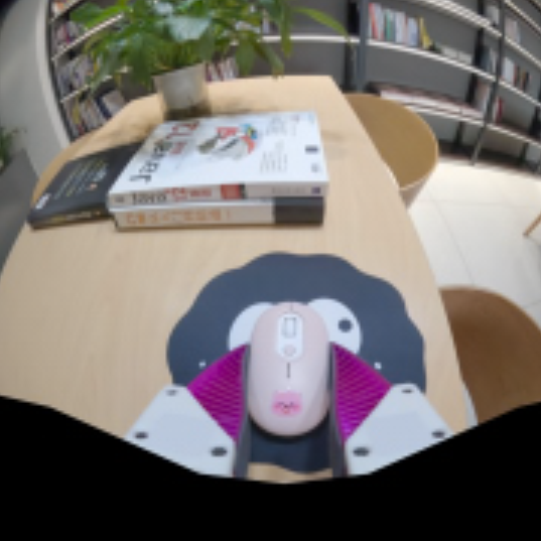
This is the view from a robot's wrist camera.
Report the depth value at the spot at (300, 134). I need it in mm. 310 millimeters.
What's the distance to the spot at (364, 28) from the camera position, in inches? 36 inches.
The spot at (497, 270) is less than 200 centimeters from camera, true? Yes.
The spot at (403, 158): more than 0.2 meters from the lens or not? Yes.
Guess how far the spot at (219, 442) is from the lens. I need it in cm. 8 centimeters.
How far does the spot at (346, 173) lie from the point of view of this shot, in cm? 34 centimeters.
